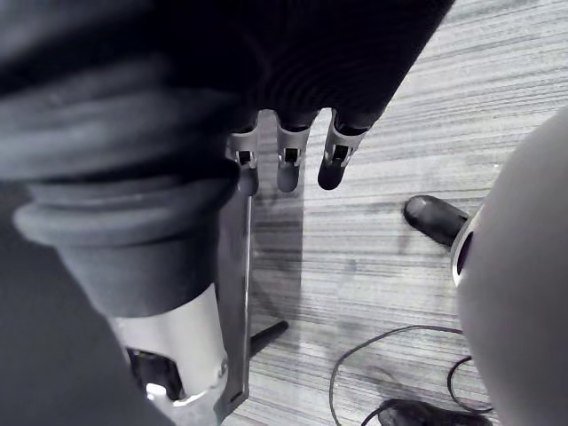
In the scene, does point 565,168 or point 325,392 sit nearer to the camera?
point 565,168

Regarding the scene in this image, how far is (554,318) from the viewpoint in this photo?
0.378ft

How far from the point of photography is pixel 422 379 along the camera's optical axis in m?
0.510

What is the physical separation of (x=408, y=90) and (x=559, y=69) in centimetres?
22.6

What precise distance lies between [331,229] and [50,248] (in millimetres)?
481

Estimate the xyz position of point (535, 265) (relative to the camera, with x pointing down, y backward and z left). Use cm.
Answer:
(1.9, -12.7, -12.3)

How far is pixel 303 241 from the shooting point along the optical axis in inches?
24.09

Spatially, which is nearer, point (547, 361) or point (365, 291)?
point (547, 361)

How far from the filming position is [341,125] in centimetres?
10.9

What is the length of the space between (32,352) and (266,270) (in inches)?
19.19

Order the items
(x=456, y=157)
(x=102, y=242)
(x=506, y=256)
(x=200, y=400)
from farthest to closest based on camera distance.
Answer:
(x=456, y=157) > (x=506, y=256) > (x=200, y=400) > (x=102, y=242)

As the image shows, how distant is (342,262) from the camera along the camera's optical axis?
0.574 metres

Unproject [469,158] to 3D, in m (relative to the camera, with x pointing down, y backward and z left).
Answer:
(-0.118, -0.475, -0.341)

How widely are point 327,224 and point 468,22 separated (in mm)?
447

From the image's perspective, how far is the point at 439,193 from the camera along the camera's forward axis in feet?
1.626

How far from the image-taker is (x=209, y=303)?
74 mm

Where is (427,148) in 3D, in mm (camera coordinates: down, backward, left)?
(-143, -503, -282)

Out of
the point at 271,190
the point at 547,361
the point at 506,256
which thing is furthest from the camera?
the point at 271,190

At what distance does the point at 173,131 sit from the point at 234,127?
0.017 m

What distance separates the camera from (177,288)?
0.064 meters

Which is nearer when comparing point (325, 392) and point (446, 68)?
point (446, 68)

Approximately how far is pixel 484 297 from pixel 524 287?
30 millimetres

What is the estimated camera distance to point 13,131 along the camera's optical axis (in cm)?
4.2
